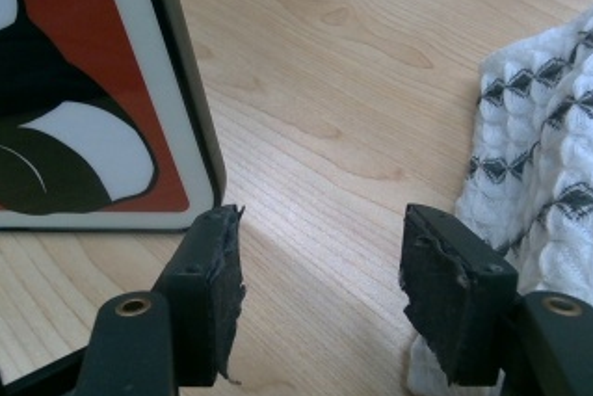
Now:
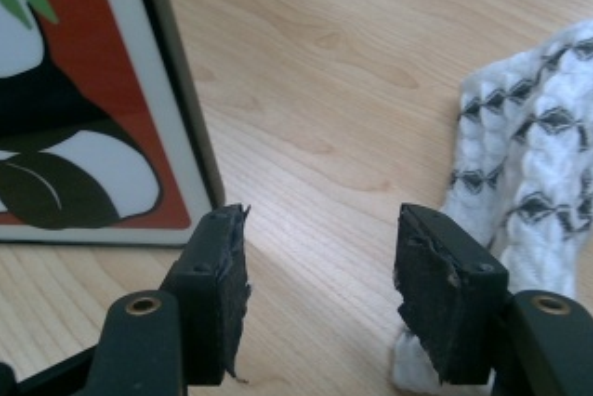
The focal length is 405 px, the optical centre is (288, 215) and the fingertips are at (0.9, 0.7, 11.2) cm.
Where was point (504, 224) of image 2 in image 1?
[540, 218]
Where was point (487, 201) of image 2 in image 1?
[512, 192]
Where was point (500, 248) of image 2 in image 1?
[536, 245]
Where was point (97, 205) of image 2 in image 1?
[86, 187]
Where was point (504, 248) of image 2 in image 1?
[543, 245]
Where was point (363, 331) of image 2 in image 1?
[374, 332]
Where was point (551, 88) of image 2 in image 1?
[591, 66]
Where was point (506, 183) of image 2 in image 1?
[538, 172]
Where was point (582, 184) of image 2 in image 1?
out of view
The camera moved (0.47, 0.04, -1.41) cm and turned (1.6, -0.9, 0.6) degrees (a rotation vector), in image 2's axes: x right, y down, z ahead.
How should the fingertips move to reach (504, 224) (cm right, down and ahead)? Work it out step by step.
Match in image 1: (540, 218)
Lens distortion: small
Corrected for the turn = (540, 218) rotated by (-1.6, 0.9, -0.6) degrees = (549, 227)
Disparity in x = 549 − 504 = 45 px
Pixels from centre = 549 − 288 = 261 px
Depth = (focal length × move right − pixels from centre × move ahead) / disparity = (405 × 0.47 − 261 × (-1.41)) / 45 = (190.35 − (-368.01)) / 45 = 558.36 / 45 = 12.4 cm
Right of the camera = (x − centre x) × depth / focal length = (504 − 288) × 12.4 / 405 = 6.6 cm
Down from the camera = (y − centre y) × depth / focal length = (224 − 215) × 12.4 / 405 = 0.3 cm
Offset = (right, down, depth) − fingertips = (6.6, 0.3, 12.4) − (0.9, 0.7, 11.2) = (5.7, -0.4, 1.2) cm
If I closed now, would that point be between the fingertips? no
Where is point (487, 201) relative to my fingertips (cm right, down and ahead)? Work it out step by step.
Match in image 1: (512, 192)
Lens distortion: small
Corrected for the turn = (512, 192) rotated by (-1.6, 0.9, -0.6) degrees = (520, 201)
Disparity in x = 520 − 487 = 33 px
Pixels from centre = 520 − 288 = 232 px
Depth = (focal length × move right − pixels from centre × move ahead) / disparity = (405 × 0.47 − 232 × (-1.41)) / 33 = (190.35 − (-327.12)) / 33 = 517.47 / 33 = 15.7 cm
Right of the camera = (x − centre x) × depth / focal length = (487 − 288) × 15.7 / 405 = 7.7 cm
Down from the camera = (y − centre y) × depth / focal length = (201 − 215) × 15.7 / 405 = -0.5 cm
Offset = (right, down, depth) − fingertips = (7.7, -0.5, 15.7) − (0.9, 0.7, 11.2) = (6.8, -1.2, 4.5) cm
If I closed now, would that point be between the fingertips? no
